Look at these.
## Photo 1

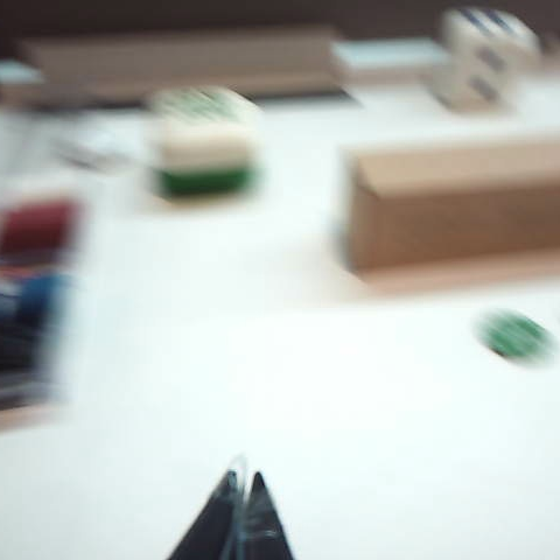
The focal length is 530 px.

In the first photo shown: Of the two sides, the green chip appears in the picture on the right.
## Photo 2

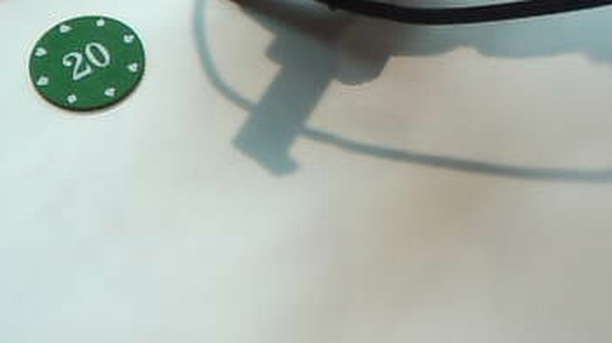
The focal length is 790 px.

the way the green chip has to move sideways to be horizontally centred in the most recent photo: right.
